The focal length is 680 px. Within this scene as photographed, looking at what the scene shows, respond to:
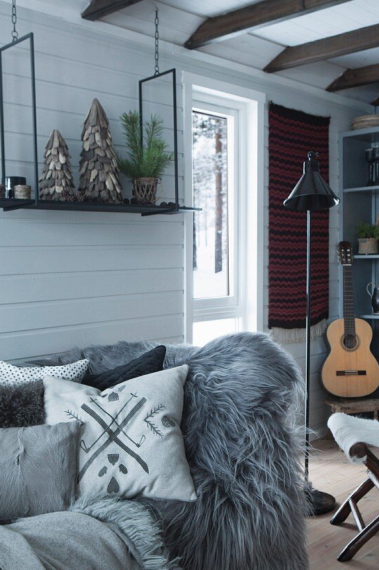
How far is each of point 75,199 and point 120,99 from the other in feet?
2.21

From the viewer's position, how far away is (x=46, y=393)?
224cm

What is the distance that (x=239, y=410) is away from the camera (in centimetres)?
219

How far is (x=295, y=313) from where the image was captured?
423 cm

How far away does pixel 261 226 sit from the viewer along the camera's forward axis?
13.2 feet

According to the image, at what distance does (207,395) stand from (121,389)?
29 cm

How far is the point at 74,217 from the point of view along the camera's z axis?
3.06 metres

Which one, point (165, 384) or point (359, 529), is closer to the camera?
point (165, 384)

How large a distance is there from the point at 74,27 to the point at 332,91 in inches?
83.0

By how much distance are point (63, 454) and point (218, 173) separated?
229cm

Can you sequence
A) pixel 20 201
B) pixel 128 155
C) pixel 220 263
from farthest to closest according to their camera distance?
pixel 220 263 → pixel 128 155 → pixel 20 201

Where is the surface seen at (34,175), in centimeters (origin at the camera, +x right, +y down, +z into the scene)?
(-61, -43, 273)

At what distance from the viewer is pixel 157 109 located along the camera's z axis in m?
3.44

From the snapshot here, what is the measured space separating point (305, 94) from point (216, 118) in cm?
79

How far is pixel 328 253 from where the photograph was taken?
456 cm

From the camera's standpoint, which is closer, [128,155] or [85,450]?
[85,450]

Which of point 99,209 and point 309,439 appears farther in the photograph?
point 309,439

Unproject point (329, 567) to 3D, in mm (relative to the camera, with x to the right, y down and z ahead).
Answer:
(537, 1085, 2542)

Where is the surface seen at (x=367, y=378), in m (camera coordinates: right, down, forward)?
(1.11, 0.58, 4.18)

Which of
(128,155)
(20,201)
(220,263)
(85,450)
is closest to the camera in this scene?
(85,450)

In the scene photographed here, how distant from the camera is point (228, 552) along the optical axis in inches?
79.7

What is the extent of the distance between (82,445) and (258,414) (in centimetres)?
57

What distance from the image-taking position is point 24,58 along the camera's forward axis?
9.42 feet
